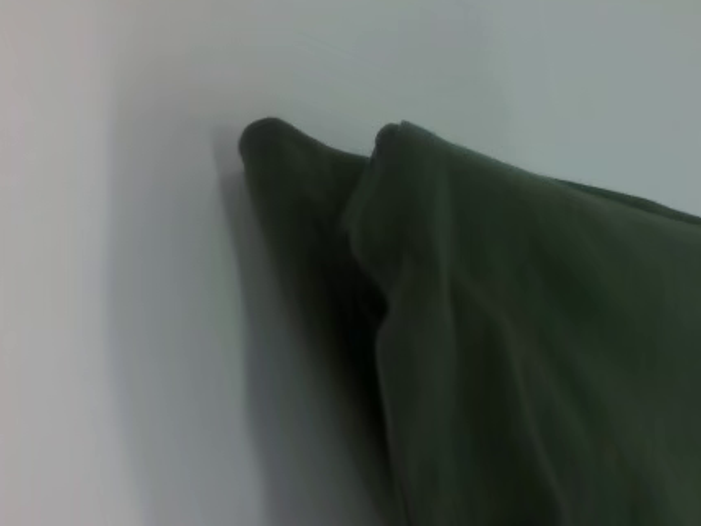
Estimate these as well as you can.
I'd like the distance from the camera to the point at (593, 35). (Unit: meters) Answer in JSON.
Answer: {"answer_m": 0.324}
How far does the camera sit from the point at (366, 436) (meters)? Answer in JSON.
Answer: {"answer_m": 0.212}
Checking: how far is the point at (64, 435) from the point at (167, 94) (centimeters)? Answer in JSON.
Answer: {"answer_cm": 8.0}
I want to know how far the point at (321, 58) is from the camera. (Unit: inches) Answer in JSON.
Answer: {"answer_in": 9.8}
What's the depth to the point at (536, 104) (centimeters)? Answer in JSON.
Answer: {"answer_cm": 29.2}
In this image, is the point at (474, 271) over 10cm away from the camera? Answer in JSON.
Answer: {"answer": true}
